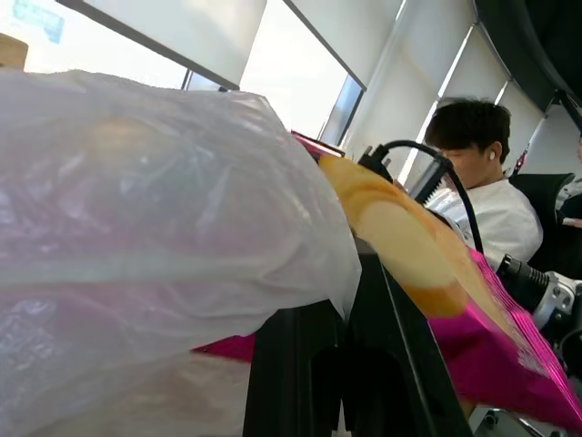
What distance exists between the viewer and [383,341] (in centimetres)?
6.2

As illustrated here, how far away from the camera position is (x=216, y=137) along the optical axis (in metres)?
0.082

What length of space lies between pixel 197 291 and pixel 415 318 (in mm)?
42

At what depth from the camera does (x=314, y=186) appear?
0.257 ft

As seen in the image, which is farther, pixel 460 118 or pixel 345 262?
pixel 460 118

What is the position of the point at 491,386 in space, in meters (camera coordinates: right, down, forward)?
(0.054, 0.045, 0.096)

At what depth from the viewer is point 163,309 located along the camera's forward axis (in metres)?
0.071

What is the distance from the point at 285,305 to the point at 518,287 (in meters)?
0.339

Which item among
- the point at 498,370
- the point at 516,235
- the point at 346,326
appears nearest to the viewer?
the point at 346,326

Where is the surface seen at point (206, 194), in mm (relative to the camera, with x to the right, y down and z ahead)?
(-17, -5, 73)

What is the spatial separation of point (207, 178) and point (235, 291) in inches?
0.94

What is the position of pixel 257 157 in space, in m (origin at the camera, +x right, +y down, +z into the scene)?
(-0.008, -0.014, 0.080)

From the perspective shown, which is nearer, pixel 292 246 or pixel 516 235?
pixel 292 246

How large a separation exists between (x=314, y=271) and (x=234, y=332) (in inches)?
0.78

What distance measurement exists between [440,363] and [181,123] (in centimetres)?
7.3

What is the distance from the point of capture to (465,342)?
0.097 m

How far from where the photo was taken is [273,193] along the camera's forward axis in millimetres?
75

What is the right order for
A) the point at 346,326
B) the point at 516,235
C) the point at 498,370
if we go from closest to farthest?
the point at 346,326
the point at 498,370
the point at 516,235

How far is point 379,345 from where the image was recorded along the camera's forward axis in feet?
0.203

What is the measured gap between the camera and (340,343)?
0.065 metres

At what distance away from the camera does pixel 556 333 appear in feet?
1.070

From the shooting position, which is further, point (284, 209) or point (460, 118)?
point (460, 118)
